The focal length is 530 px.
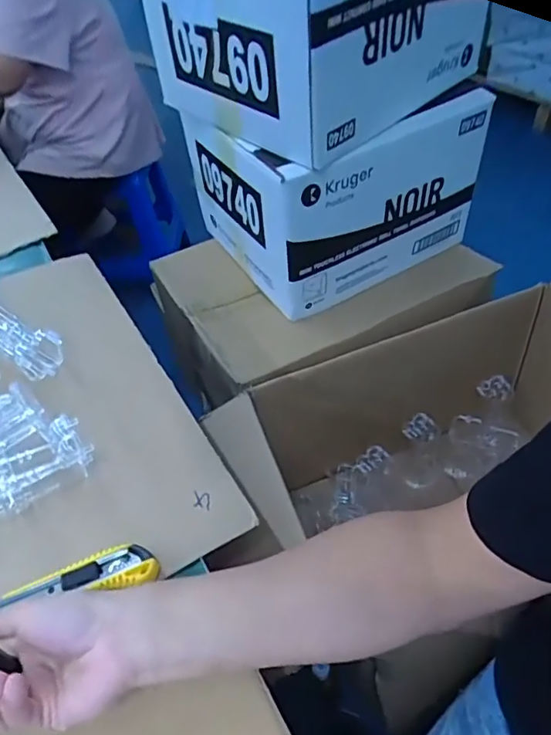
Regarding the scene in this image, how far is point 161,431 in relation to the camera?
1.767ft

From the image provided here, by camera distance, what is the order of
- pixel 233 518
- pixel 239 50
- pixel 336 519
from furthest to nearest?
1. pixel 336 519
2. pixel 239 50
3. pixel 233 518

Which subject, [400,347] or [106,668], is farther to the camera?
[400,347]

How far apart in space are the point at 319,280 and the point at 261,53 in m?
0.31

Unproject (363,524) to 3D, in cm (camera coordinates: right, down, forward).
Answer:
(6.6, 11.8, 40.0)

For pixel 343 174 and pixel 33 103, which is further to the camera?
pixel 33 103

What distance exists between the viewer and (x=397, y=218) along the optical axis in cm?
82.2

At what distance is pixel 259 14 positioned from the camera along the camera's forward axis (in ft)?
1.93

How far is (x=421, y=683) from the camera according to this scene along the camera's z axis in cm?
56.0

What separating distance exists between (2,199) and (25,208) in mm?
81

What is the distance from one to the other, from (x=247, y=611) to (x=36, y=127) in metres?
1.51

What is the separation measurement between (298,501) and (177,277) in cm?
43.6

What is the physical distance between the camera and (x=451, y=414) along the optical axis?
38.20 inches

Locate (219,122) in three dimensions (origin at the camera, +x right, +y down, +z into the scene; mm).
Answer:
(-80, -348, 754)

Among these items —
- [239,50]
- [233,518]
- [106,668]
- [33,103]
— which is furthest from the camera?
[33,103]

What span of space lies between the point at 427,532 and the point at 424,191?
60.7cm

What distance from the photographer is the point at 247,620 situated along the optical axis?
34.6 centimetres

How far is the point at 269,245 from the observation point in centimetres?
78.3

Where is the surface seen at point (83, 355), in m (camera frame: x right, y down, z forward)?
(-0.228, -0.014, 0.631)

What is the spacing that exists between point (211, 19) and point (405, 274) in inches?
19.11

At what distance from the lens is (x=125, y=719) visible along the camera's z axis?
36.1 cm

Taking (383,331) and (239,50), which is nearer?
(239,50)

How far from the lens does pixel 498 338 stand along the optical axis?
2.873 feet
